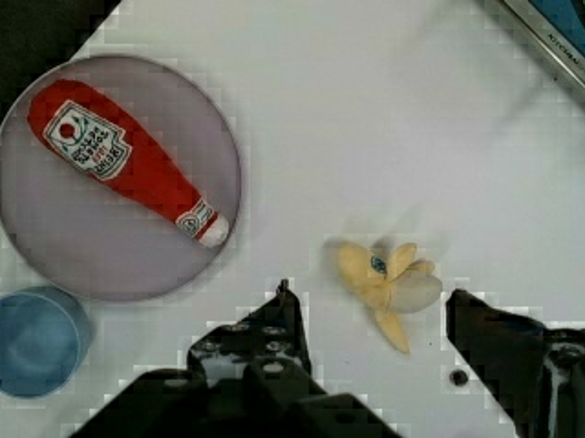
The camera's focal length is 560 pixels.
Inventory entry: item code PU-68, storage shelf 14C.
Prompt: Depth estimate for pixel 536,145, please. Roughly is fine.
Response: Looks like 606 mm.

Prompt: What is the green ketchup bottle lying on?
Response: The ketchup bottle is red, not green, and it is lying on a round plate.

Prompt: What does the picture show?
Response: A dark gripper is over a white surface with a peeled toy banana, a red ketchup bottle on a round greyish-purple plate, a blue cup, and part of a blue object with a metallic edge in the corner.

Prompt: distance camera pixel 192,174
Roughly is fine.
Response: 577 mm from the camera.

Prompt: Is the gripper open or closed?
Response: The gripper is open, with its jaws apart.

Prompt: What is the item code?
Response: The item code is PU-68.

